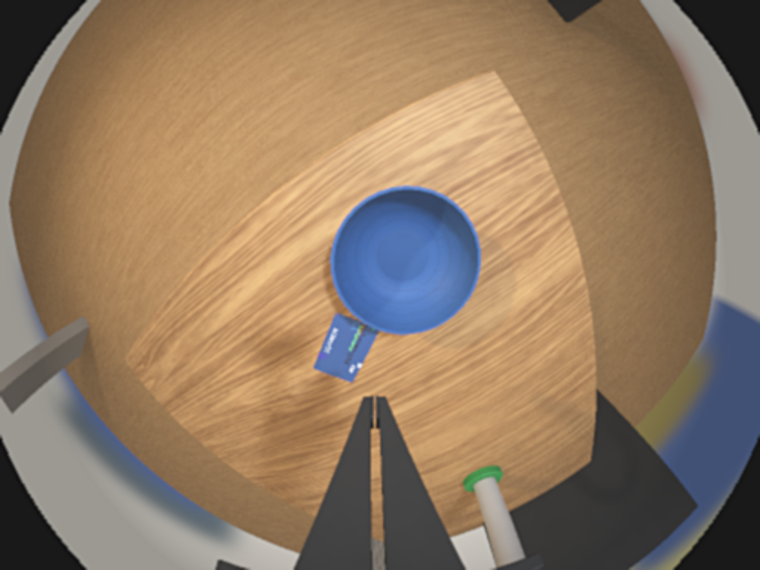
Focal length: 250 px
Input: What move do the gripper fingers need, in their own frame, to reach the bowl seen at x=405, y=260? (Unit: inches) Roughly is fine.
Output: 1 inch right, 2 inches up, 6 inches forward
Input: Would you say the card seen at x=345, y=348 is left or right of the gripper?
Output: Left
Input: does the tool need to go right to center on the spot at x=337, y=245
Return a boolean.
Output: False
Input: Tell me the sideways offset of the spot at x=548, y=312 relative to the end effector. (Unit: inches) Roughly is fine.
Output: 9 inches right
